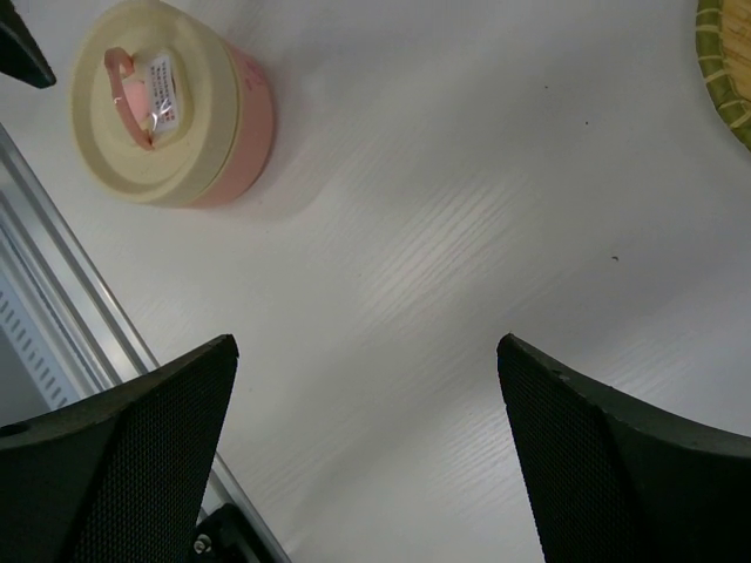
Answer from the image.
(1) gripper has to go left to reach the cream lid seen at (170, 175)?
Solution: yep
(2) Would moving the gripper 100 millimetres in its pointing direction leave it still before the cream lid?
Solution: yep
(3) Is the gripper going to be short of the woven plate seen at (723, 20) even after moving 60 millimetres in the direction it points?
Solution: yep
(4) fingertips to the white label under 300 millimetres?
Solution: yep
(5) Lateral shift needed to align the end effector with the woven plate? Roughly is fine. Don't use digits.
Solution: one hundred fifty-six millimetres to the right
